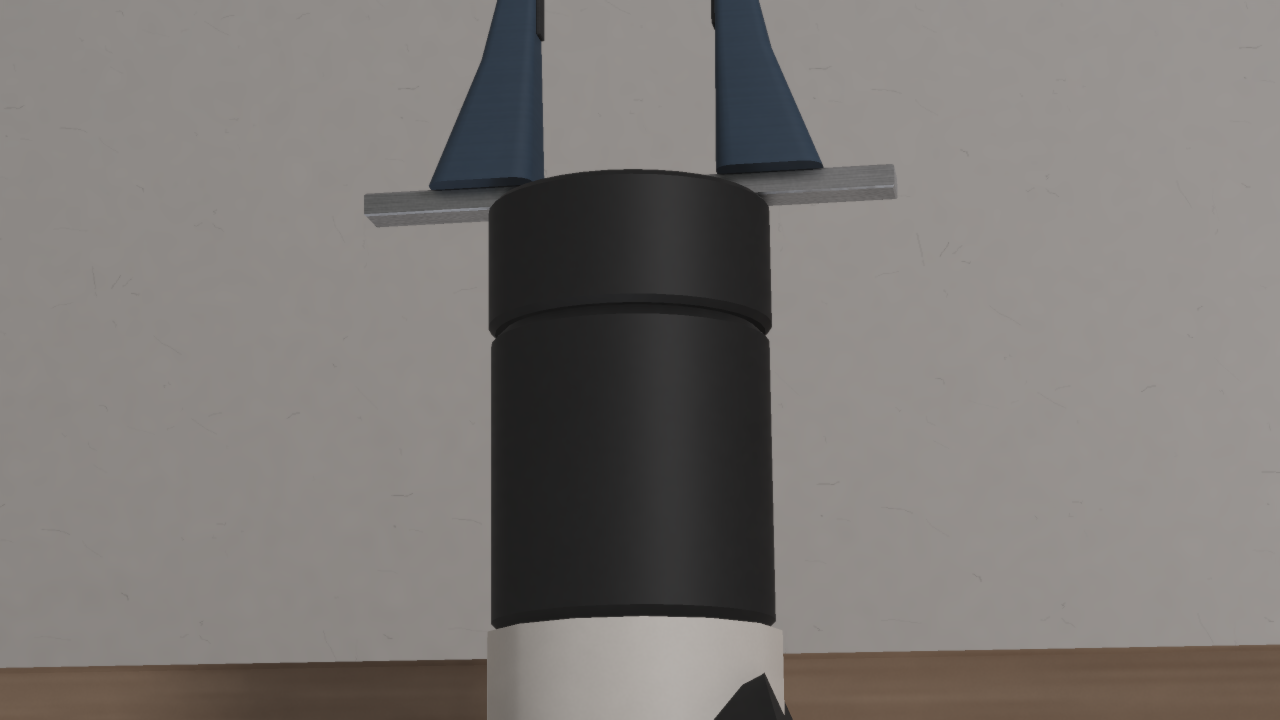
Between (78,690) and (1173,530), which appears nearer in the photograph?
(78,690)

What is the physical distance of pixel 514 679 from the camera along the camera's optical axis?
2.038ft

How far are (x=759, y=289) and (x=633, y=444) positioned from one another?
2.19 inches

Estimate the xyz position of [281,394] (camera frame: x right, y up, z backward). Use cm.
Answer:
(-20.9, -2.0, -155.2)

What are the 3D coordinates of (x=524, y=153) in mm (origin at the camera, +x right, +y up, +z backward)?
(-29, 52, -666)

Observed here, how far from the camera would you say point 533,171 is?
0.669m

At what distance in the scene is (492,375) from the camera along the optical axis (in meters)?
0.653

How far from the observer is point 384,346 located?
60.98 inches

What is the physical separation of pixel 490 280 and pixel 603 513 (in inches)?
2.90

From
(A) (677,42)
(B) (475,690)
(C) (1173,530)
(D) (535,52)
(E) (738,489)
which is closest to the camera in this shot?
(E) (738,489)

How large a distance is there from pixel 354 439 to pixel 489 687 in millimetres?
917

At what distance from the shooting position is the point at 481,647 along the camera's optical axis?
4.931ft

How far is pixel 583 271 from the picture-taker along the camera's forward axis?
0.631 meters

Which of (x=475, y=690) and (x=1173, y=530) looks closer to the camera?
(x=475, y=690)

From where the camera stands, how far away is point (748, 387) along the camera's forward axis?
2.098ft

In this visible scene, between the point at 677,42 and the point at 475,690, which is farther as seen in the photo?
the point at 677,42

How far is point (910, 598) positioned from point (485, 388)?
10.73 inches

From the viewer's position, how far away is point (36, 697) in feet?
2.614

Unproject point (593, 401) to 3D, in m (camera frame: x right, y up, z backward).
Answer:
(-0.011, -0.010, -0.625)

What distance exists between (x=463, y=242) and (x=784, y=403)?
0.698ft

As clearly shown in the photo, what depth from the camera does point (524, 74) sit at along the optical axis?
0.673 metres

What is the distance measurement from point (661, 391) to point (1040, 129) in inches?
36.75

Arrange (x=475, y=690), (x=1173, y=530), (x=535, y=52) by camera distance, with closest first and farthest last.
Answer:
(x=535, y=52)
(x=475, y=690)
(x=1173, y=530)
